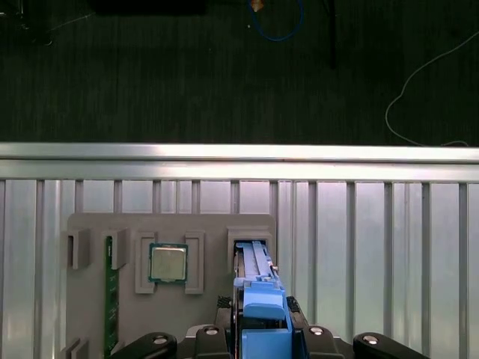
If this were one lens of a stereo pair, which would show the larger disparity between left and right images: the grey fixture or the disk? the disk
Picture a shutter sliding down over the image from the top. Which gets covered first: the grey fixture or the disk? the grey fixture
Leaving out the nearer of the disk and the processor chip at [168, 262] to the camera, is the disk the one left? no
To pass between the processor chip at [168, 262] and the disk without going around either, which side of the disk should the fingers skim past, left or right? left
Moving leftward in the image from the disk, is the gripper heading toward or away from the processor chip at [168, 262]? toward
